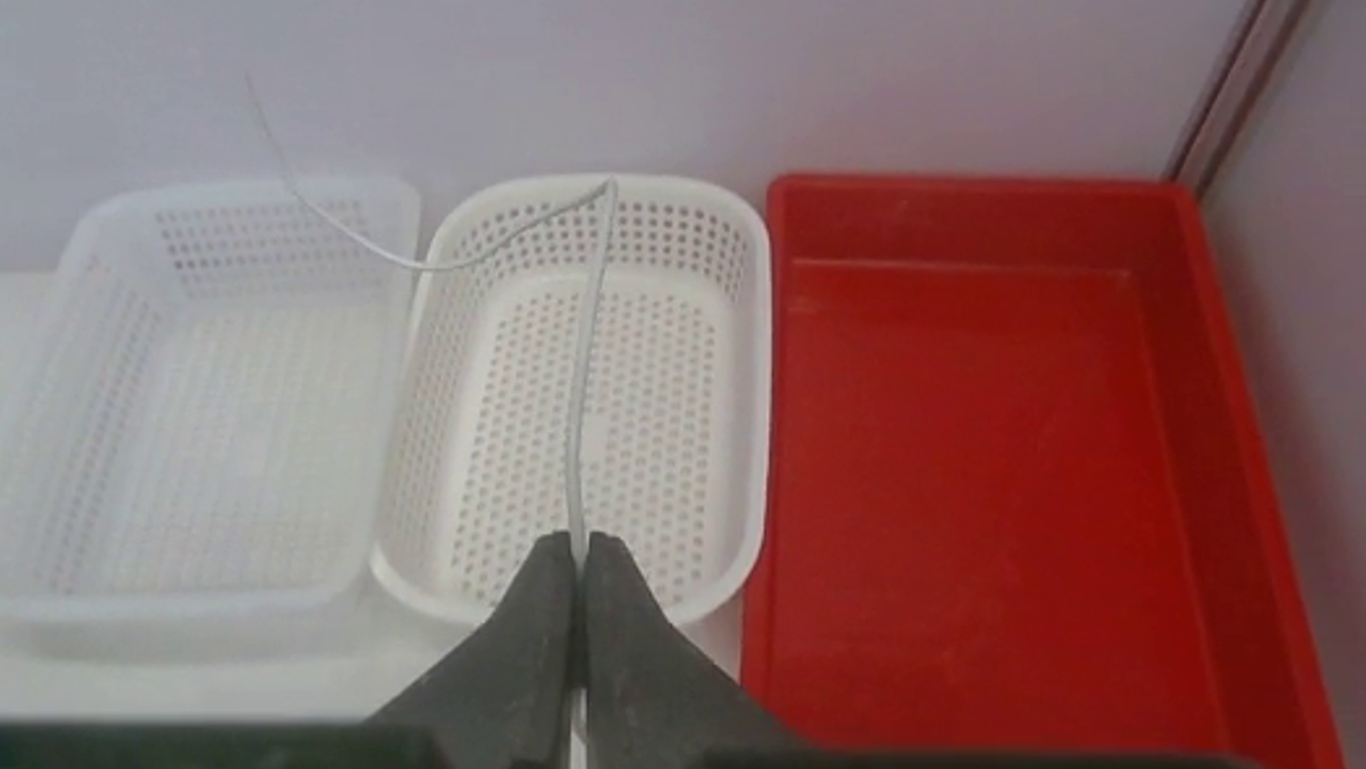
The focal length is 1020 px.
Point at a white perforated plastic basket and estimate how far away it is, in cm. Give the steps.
Pixel: (181, 473)
Edges: (137, 646), (246, 184)
Size in pixels = sqrt((246 - 137)^2 + (646 - 184)^2) = 475 px
Physical size: about 35.0 cm
Depth = focal length * physical size / size in pixels = 1020 * 35.0 / 475 = 75.2 cm
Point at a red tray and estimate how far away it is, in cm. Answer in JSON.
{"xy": [1028, 540], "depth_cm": 64.8}
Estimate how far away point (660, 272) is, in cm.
79.5
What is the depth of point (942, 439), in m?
0.697
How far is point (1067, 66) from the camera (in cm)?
67.1
